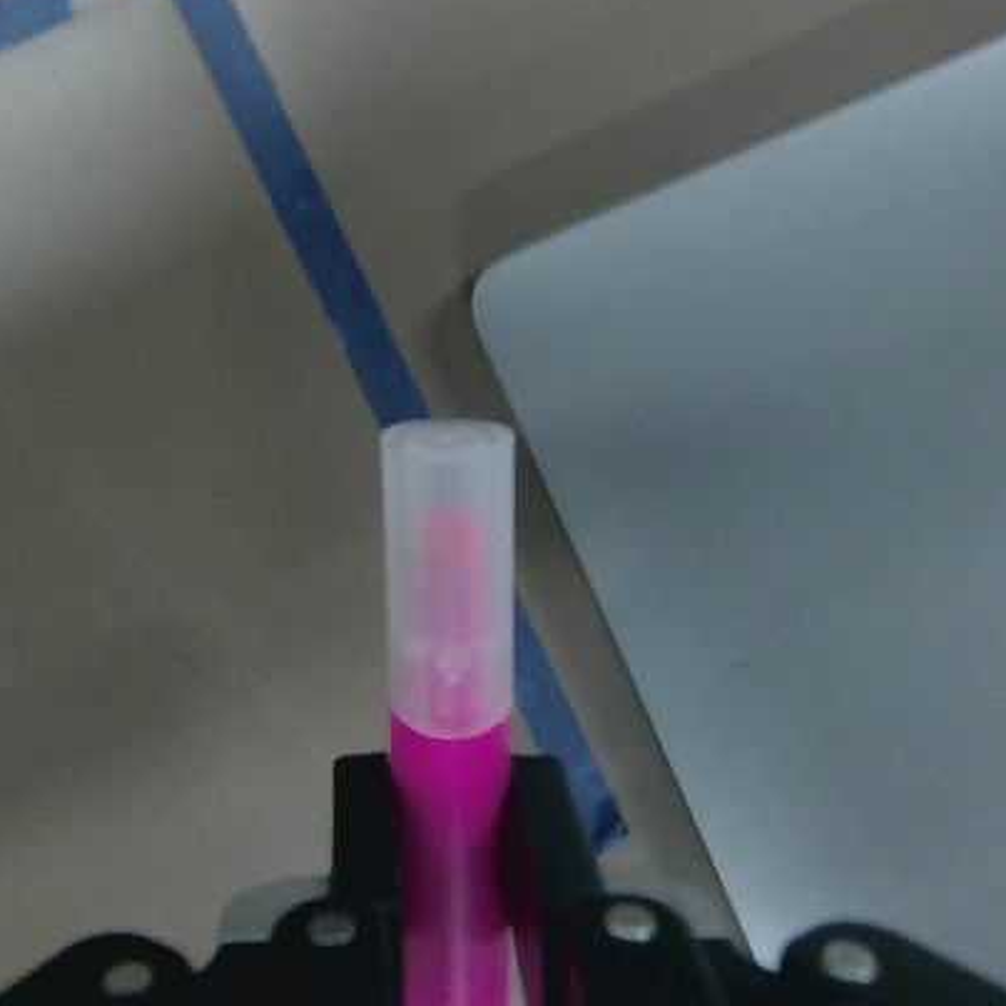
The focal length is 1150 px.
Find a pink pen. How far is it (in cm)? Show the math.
Position in the image: (446, 469)
Endpoints: (392, 713), (509, 713)
Apparent span = 509 - 392 = 117 px
Physical span ≈ 1.5 cm
Distance = focal length * physical span / apparent span = 1150 * 1.5 / 117 = 14.7 cm
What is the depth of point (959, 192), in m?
0.21
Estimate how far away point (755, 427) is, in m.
0.22
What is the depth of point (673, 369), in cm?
22.0
